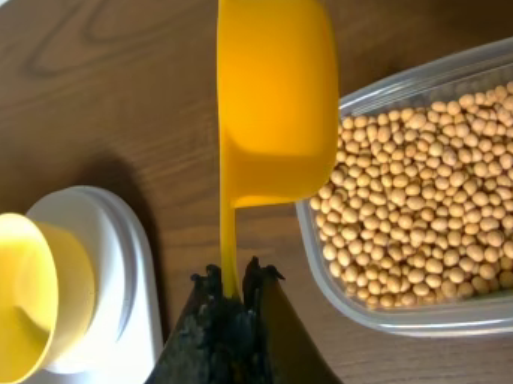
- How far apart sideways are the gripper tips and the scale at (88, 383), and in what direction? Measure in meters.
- That's 0.103 m to the left.
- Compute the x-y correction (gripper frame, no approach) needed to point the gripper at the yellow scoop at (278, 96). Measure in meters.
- Move 0.012 m to the right and 0.037 m up.
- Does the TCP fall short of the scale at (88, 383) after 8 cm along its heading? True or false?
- true
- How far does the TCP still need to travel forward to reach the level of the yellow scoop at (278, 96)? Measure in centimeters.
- Looks like 2.4 cm.
